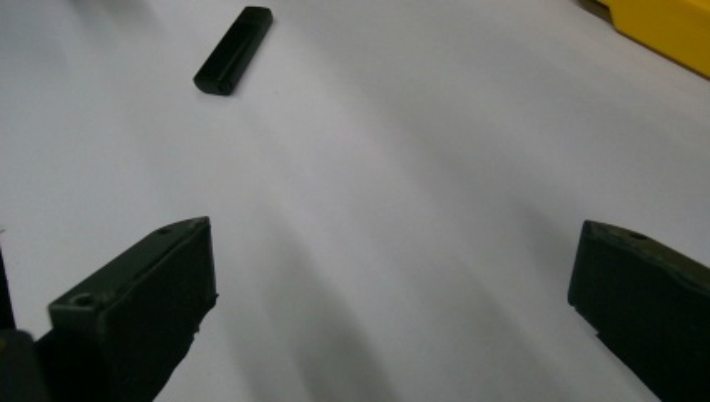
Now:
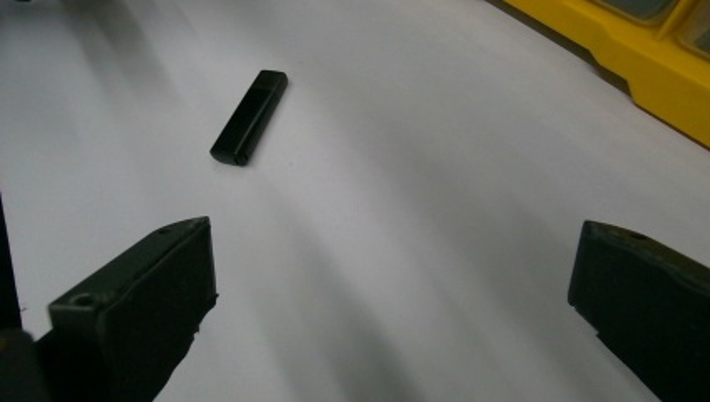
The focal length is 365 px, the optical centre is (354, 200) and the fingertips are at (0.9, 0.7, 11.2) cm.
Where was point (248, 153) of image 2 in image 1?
[233, 81]
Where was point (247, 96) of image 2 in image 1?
[232, 29]
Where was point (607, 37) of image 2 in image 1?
out of view
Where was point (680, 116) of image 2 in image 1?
[660, 36]
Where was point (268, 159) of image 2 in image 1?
[253, 88]
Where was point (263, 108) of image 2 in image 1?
[248, 40]
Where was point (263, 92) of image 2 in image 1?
[248, 26]
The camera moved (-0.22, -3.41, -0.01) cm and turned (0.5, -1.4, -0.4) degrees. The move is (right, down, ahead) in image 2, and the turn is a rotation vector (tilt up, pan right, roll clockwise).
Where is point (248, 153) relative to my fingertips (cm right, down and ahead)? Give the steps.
Match in image 1: (233, 81)
Lens distortion: small
Without the rotation = (233, 81) rotated by (-0.5, 1.4, 0.4) degrees = (244, 85)
Disparity in y = 85 - 153 = -68 px
Pixels from centre = 85 - 200 = -115 px
Depth = (focal length × move down - pixels from centre × move ahead) / disparity = (365 × (-3.41) - (-115) × (-0.01)) / (-68) = (-1244.65 - 1.15) / (-68) = -1245.8 / (-68) = 18.3 cm
Right of the camera = (x - centre x) × depth / focal length = (248 - 354) × 18.3 / 365 = -5.3 cm
Down from the camera = (y - centre y) × depth / focal length = (153 - 200) × 18.3 / 365 = -2.4 cm
Offset = (right, down, depth) - fingertips = (-5.3, -2.4, 18.3) - (0.9, 0.7, 11.2) = (-6.2, -3.1, 7.1) cm
Is that point where the fingertips would close? no
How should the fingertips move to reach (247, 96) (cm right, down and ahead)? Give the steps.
Match in image 1: (232, 29)
Lens distortion: small
Without the rotation = (232, 29) rotated by (-0.5, 1.4, 0.4) degrees = (243, 33)
Disparity in y = 33 - 96 = -63 px
Pixels from centre = 33 - 200 = -167 px
Depth = (focal length × move down - pixels from centre × move ahead) / disparity = (365 × (-3.41) - (-167) × (-0.01)) / (-63) = (-1244.65 - 1.67) / (-63) = -1246.32 / (-63) = 19.8 cm
Right of the camera = (x - centre x) × depth / focal length = (247 - 354) × 19.8 / 365 = -5.8 cm
Down from the camera = (y - centre y) × depth / focal length = (96 - 200) × 19.8 / 365 = -5.6 cm
Offset = (right, down, depth) - fingertips = (-5.8, -5.6, 19.8) - (0.9, 0.7, 11.2) = (-6.7, -6.3, 8.6) cm
Is that point where the fingertips would close? no
